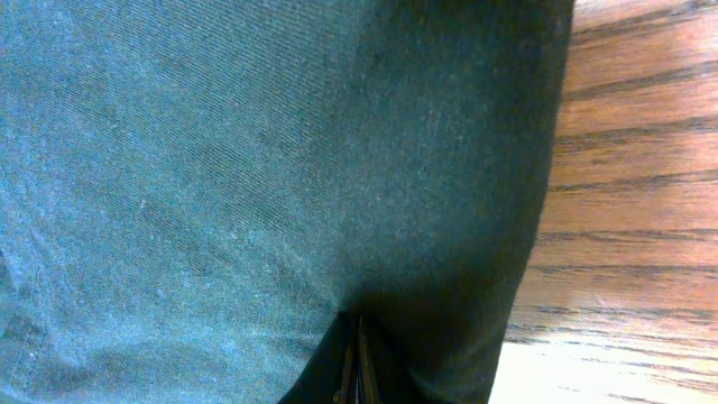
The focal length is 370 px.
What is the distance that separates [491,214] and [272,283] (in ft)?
0.200

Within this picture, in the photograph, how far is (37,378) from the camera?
0.510 feet

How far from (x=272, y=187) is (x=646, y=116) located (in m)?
0.079

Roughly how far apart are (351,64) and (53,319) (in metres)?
0.156

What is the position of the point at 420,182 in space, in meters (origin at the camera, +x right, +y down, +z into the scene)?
(0.014, -0.004, 0.078)

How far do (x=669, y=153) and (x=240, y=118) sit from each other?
0.290ft

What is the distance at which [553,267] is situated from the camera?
0.255 ft

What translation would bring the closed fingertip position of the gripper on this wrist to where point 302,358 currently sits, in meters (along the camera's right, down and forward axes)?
(-0.015, 0.011, 0.010)

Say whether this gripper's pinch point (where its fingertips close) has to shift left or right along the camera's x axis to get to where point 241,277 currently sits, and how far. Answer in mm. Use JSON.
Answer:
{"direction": "left", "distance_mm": 33}

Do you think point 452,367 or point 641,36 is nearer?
point 641,36

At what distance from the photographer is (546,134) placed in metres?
0.070

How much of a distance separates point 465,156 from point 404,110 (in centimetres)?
1.5

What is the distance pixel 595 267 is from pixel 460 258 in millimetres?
27

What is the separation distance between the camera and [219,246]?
10.5cm

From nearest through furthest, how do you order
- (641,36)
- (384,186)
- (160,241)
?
1. (641,36)
2. (384,186)
3. (160,241)

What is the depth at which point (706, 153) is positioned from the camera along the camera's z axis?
6.2 cm

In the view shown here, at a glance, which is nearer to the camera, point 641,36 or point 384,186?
point 641,36

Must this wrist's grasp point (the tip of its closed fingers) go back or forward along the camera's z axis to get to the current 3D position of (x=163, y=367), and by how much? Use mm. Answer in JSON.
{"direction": "forward", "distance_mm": 37}

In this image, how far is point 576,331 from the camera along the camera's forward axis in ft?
0.263

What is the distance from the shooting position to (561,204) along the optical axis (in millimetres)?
73

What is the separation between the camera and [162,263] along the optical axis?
0.114 metres

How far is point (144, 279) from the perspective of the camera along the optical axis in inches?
4.70

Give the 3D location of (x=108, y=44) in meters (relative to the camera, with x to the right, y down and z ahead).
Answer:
(-0.066, -0.041, 0.096)

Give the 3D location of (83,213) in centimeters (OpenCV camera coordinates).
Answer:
(-9.1, 0.4, 12.1)

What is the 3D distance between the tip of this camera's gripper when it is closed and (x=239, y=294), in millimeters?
37

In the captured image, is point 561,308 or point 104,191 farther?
point 104,191

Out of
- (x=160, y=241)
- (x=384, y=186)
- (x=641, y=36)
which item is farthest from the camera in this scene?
(x=160, y=241)
